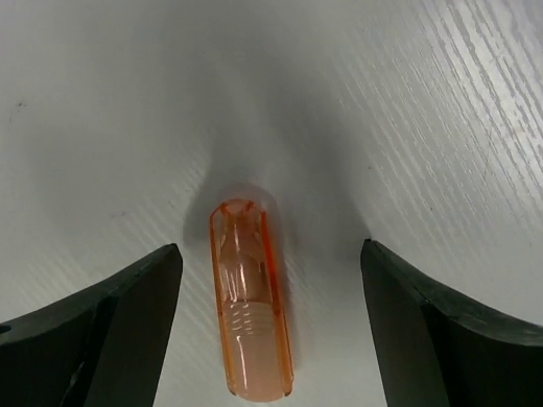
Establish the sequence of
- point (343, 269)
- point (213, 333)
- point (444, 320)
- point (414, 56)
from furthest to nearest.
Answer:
1. point (213, 333)
2. point (343, 269)
3. point (414, 56)
4. point (444, 320)

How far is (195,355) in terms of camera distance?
17.8cm

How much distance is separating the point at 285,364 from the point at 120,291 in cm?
8.4

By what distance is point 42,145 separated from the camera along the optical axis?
151 millimetres

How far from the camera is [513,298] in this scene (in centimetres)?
14.4

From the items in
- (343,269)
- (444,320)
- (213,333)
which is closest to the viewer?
(444,320)

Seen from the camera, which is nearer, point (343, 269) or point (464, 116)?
point (464, 116)

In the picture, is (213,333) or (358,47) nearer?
(358,47)

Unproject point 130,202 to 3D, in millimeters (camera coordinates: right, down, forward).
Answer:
(-52, 0, 154)

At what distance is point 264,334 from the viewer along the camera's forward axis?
0.494 feet

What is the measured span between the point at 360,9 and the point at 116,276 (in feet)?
0.331

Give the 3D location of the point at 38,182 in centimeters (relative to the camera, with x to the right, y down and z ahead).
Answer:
(-8.8, -0.8, 15.8)

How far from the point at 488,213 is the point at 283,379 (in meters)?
0.096

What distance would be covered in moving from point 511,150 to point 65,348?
0.424ft

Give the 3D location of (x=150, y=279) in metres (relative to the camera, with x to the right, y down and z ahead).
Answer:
(-0.033, 0.021, 0.116)

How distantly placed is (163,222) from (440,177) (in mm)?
99

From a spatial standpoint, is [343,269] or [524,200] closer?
[524,200]

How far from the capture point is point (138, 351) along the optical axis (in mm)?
106

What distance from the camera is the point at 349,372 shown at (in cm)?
16.8

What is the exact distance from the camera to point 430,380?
0.077m

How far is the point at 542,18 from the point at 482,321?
0.292ft

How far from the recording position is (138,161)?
0.483 ft

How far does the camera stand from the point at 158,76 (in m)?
0.135
